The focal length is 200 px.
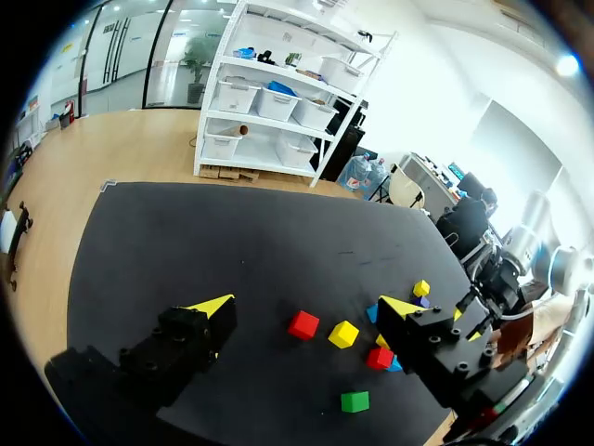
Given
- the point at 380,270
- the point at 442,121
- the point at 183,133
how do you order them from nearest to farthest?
the point at 380,270 < the point at 183,133 < the point at 442,121

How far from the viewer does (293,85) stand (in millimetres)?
1464

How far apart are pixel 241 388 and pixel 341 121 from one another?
1880 millimetres

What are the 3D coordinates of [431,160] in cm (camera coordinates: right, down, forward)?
(206.2, -110.3, 260.6)

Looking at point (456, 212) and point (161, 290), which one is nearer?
point (161, 290)

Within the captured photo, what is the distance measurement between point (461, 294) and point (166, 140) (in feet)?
8.675

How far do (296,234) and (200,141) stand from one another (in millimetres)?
1339

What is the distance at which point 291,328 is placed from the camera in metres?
0.241

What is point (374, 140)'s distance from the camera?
2.492m

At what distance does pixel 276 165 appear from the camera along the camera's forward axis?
1.661 meters

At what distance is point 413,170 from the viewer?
301.8cm

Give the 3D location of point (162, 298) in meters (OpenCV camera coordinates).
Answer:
(-0.198, 0.099, 0.204)

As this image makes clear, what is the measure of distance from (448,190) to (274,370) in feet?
9.249

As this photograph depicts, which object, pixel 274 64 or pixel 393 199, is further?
pixel 393 199

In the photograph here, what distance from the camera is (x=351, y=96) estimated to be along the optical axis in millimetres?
1295

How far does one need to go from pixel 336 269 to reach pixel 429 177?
11.709ft

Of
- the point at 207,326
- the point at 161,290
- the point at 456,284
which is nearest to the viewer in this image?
the point at 207,326

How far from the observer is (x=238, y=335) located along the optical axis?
22.3cm

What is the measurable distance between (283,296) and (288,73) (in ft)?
4.664

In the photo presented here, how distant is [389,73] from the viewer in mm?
1738

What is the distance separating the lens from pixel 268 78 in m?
1.338

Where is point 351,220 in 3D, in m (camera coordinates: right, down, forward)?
(0.120, -0.018, 0.509)

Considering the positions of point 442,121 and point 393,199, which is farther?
point 442,121
